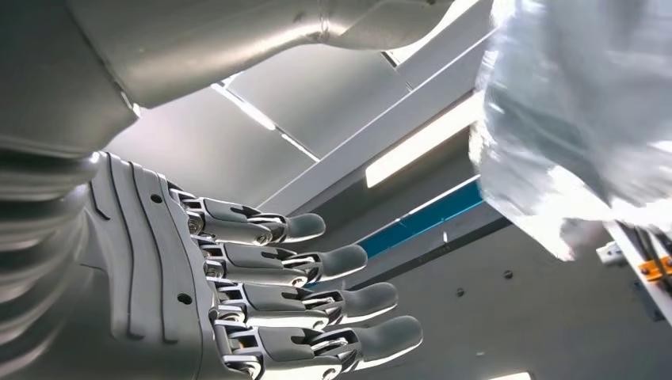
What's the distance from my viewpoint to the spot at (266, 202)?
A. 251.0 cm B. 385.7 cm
A.
